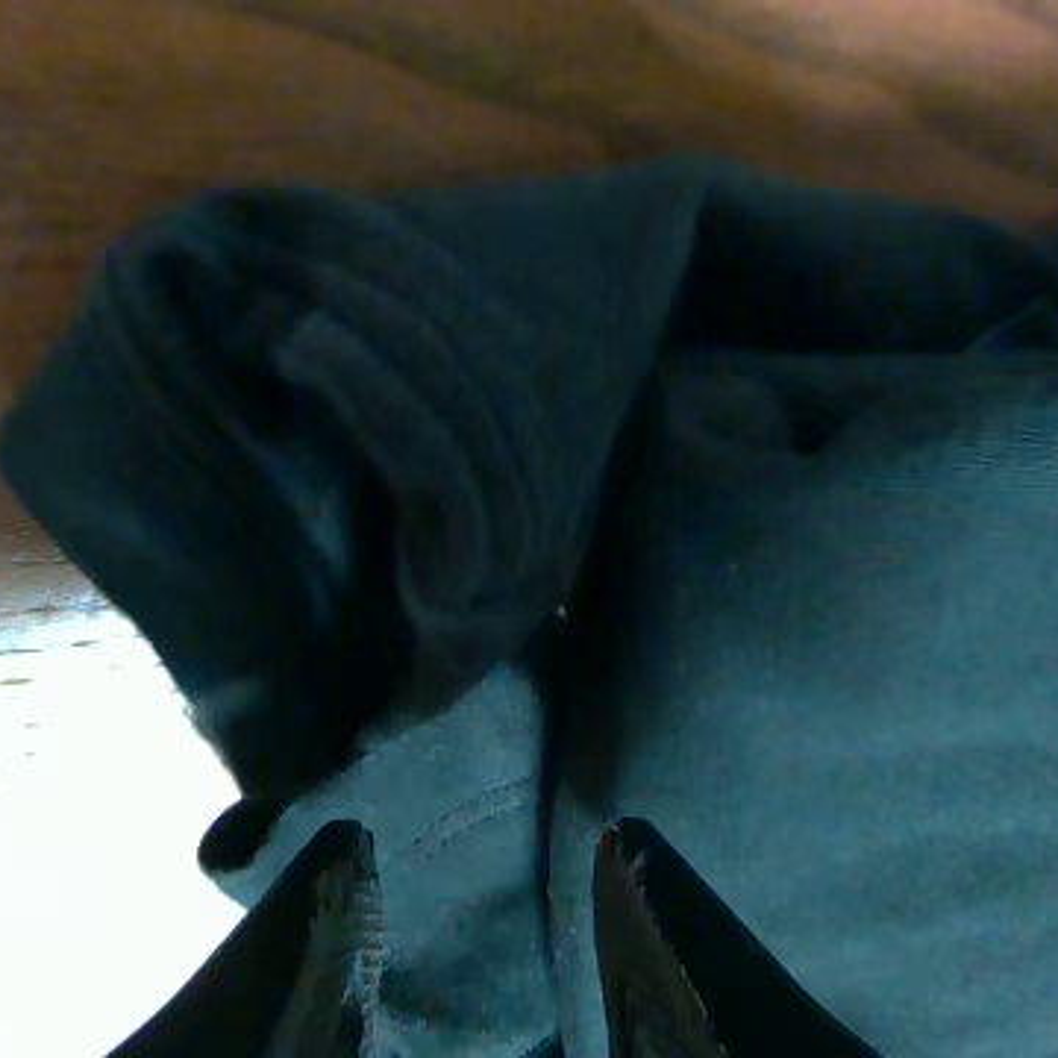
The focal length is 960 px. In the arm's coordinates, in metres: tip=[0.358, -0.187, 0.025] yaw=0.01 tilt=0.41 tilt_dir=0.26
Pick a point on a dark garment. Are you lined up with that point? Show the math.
Dark garment: at (824, 527)
Spot straight below the gripper: (436, 793)
Gap right in the image: about 0.041 m
Gap up in the image: about 0.030 m
Image right, in the arm's axes = (cos(yaw), sin(yaw)) = (cos(0.01), sin(0.01)) = (1.000, 0.010)
Image up, in the arm's axes = (-sin(yaw), cos(yaw)) = (-0.010, 1.000)
Move = gap right * image right + gap up * image up = 0.041 * (1.000, 0.010) + 0.030 * (-0.010, 1.000) = (0.041, 0.030) m
New position = tip + move = (0.358, -0.187) + (0.041, 0.030) = (0.399, -0.157) m
Distance to move = sqrt(0.041^2 + 0.030^2) = 0.051 m
Lined up (within 0.02 m)? 0.051 >= 0.02, so no
